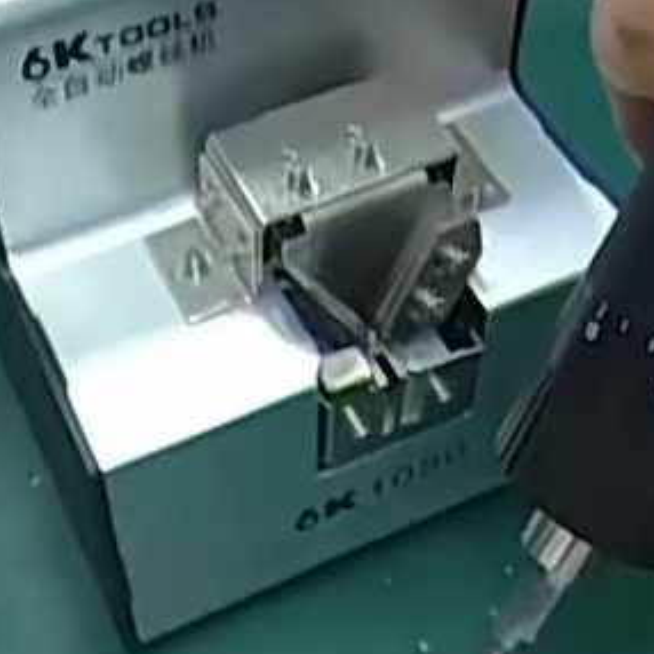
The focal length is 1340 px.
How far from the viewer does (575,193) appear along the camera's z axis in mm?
292

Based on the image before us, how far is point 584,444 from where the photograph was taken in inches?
7.28

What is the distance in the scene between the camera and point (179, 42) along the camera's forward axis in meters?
0.251

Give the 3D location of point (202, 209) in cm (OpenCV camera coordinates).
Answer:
(-2.6, -2.4, 27.3)

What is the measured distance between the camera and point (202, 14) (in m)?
0.249

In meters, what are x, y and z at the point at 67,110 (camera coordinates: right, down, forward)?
(-0.049, -0.041, 0.250)

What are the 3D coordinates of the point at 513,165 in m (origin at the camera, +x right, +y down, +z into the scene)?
(0.041, -0.036, 0.298)

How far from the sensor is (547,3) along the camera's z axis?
442 millimetres

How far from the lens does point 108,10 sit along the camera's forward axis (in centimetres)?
23.8

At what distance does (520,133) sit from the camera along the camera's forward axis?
30.2 cm

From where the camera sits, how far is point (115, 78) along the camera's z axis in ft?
0.822

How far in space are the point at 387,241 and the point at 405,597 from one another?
0.097 meters

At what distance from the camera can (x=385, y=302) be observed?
0.269m
